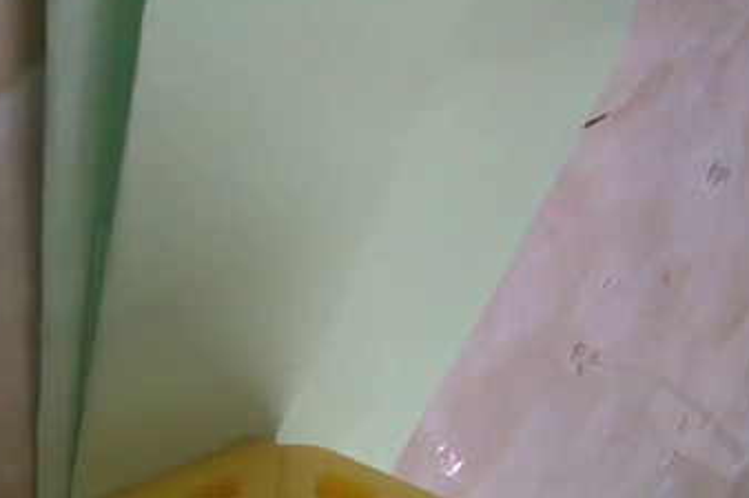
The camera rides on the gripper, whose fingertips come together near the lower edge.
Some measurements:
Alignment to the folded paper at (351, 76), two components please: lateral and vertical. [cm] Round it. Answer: Right: 1cm, then up: 4cm.
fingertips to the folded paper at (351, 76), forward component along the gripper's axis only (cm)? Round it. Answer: Around 1cm.
